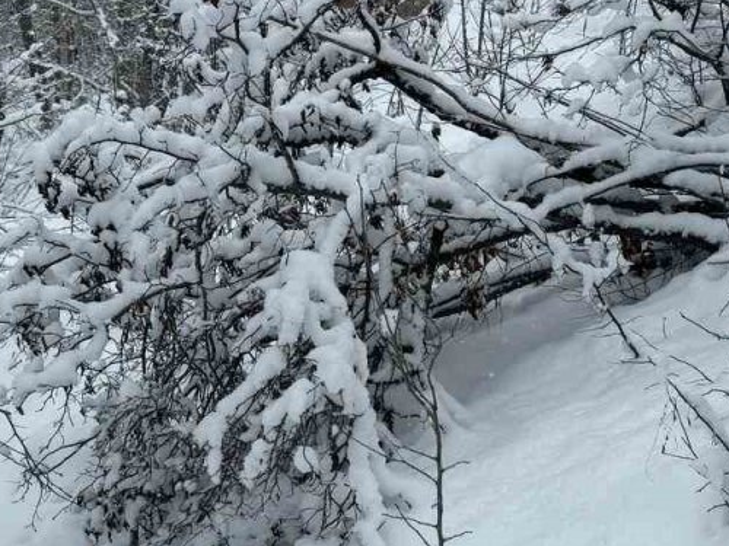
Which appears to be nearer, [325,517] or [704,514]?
[704,514]

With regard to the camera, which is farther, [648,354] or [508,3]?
[508,3]

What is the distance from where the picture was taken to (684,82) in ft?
17.2

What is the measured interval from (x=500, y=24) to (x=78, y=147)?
268 cm

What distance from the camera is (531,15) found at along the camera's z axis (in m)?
5.08

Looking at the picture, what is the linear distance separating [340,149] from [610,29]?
140cm

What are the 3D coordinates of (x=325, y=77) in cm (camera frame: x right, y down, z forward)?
(-18, -89, 473)

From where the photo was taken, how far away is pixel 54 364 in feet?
13.1

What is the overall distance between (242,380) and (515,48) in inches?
112

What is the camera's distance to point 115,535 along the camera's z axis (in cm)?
484

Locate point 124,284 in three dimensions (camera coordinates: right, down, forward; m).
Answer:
(-0.95, 0.05, 4.13)

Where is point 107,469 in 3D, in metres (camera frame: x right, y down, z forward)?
(-1.12, 0.86, 4.51)

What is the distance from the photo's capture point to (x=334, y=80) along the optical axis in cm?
437

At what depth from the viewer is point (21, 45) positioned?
36.5 ft

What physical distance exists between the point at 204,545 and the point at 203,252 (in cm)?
130

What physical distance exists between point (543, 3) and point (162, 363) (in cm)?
359

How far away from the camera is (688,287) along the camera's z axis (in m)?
4.71

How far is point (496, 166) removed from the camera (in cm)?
437

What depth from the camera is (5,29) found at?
12.9 meters

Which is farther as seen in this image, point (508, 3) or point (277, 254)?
point (508, 3)

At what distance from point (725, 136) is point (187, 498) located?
2.87m

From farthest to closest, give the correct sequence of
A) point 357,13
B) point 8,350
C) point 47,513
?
point 8,350, point 47,513, point 357,13

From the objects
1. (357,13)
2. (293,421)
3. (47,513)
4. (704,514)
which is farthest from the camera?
(47,513)
